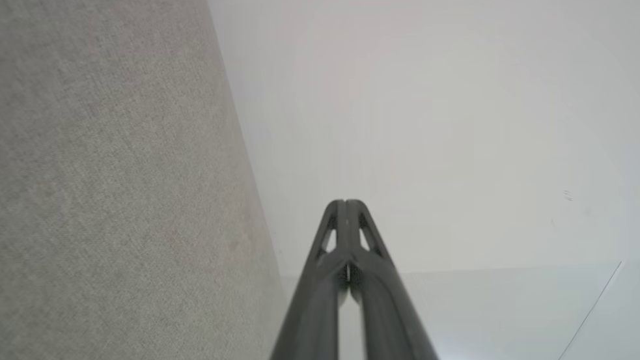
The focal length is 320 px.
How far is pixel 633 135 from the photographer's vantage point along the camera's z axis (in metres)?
0.510

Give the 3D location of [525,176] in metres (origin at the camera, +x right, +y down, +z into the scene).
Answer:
(0.402, -0.006, 0.589)

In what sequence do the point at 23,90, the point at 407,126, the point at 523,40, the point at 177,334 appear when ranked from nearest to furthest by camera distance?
the point at 23,90, the point at 177,334, the point at 523,40, the point at 407,126

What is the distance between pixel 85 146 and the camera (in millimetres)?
172

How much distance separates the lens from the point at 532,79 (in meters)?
0.481

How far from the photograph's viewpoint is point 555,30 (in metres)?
0.435

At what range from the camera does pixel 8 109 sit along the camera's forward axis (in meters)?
0.135

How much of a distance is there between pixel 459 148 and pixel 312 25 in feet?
1.119

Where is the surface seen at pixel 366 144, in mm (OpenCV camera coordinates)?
(89, -69, 605)

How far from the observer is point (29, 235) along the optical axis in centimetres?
14.5

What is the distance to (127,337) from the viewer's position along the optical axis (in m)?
0.198

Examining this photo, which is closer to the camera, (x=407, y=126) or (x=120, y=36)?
(x=120, y=36)

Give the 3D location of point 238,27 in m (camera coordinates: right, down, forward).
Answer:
(-0.125, -0.236, 0.489)

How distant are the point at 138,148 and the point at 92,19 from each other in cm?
7.6

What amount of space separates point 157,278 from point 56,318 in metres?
0.067

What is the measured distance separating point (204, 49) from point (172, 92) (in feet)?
0.250

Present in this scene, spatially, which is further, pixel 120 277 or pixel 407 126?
pixel 407 126

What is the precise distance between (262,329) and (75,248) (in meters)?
0.290

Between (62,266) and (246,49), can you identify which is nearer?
(62,266)

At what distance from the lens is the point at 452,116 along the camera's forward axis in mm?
542

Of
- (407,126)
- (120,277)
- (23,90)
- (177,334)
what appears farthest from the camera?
(407,126)

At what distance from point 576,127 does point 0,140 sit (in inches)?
27.65

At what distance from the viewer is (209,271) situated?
0.286 meters
